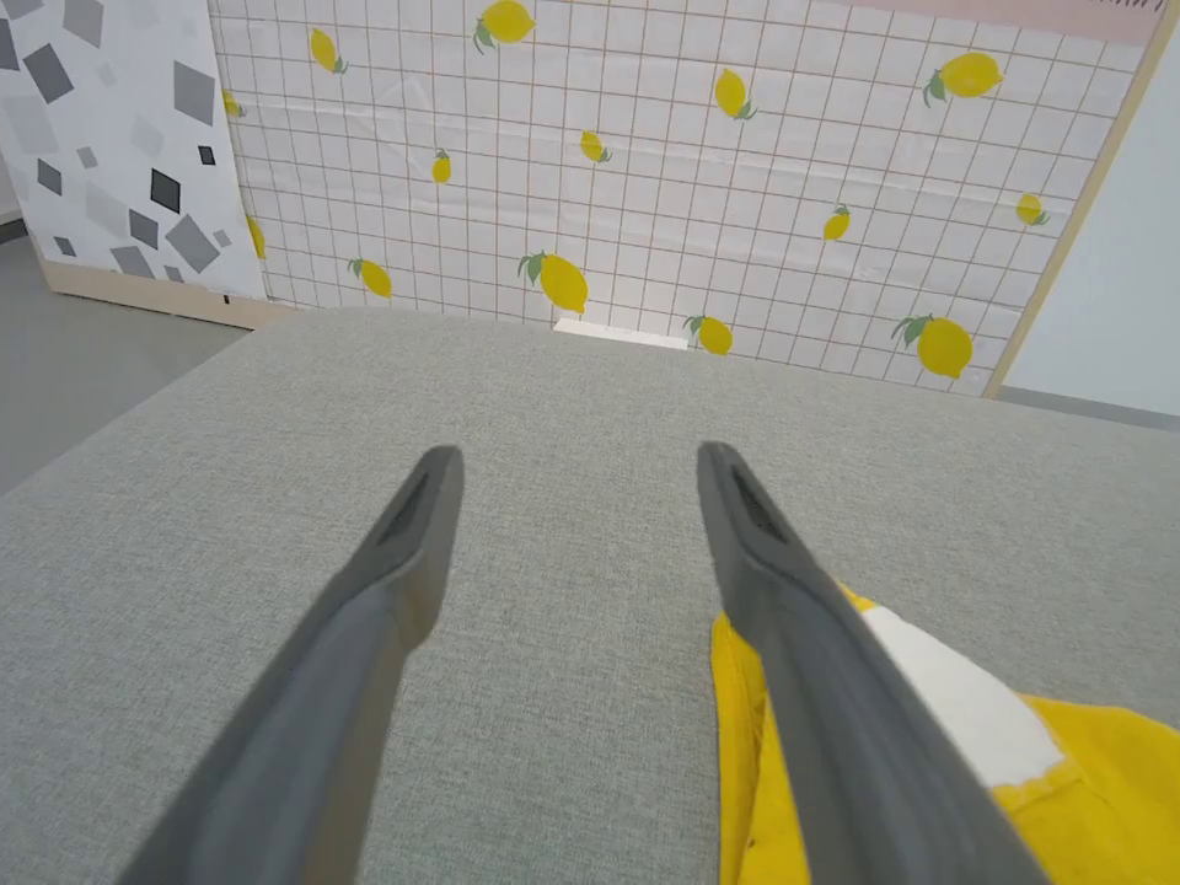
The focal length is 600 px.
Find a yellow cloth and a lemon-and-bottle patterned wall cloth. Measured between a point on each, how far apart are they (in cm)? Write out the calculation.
Yellow cloth: at (1158, 806), depth ≈ 17.9 cm
Lemon-and-bottle patterned wall cloth: at (760, 176), depth ≈ 82.8 cm
Gap across the image ≈ 47.7 cm
Depth gap = 82.8 − 17.9 = 64.9 cm
Straight-line distance = √(gap across the image² + depth gap²) = √(47.7² + 64.9²) = 80.5 cm
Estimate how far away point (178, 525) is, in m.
0.28
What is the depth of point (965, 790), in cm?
5.1
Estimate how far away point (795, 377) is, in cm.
43.3
